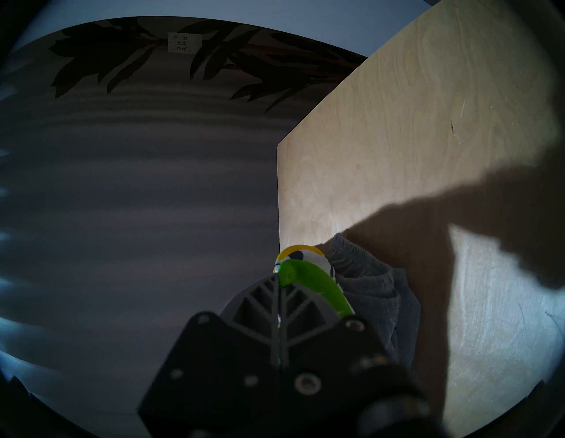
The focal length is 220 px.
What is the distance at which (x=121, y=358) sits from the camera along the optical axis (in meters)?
0.801

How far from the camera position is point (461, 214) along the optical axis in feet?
0.476

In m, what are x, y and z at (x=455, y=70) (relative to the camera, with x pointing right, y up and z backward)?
(0.138, 0.116, -0.134)

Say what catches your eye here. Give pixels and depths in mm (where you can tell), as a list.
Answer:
- floral shorts [304,272]
- grey shorts [373,292]: 181 mm

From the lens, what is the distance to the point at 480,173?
0.130 meters

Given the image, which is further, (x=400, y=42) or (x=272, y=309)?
(x=400, y=42)

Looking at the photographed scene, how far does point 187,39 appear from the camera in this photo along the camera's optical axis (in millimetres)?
671

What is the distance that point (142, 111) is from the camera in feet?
2.827

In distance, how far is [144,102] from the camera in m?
0.864

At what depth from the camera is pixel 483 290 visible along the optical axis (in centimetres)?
12.7

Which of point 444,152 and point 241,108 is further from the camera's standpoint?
point 241,108

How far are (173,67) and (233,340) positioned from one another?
1.226m

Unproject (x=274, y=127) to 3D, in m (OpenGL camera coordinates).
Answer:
(-0.026, 0.449, -1.048)

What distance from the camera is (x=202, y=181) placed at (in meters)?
0.934

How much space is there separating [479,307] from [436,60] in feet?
0.656

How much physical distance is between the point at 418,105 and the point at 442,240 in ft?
0.392

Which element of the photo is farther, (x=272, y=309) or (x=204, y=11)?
(x=204, y=11)

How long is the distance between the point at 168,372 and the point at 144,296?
1004mm
